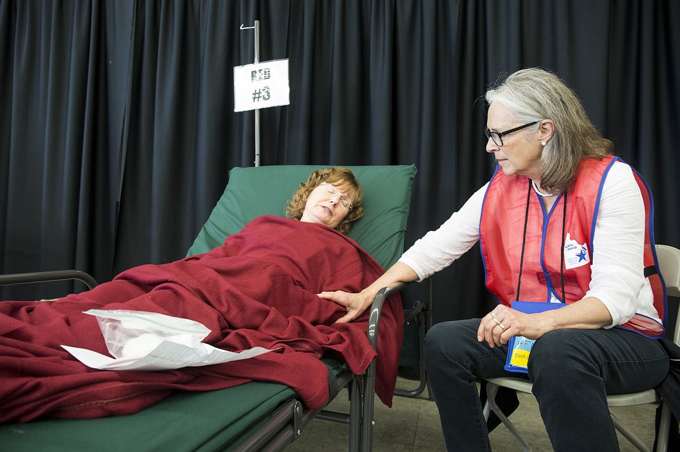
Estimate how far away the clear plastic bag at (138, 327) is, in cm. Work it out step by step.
Edges: (101, 331), (211, 331)
Actual size ≈ 18.3 cm
Apparent size = 211 − 101 = 110 px
Focal length ≈ 530 px
Depth = focal length × actual size / apparent size = 530 × 18.3 / 110 = 88.2 cm
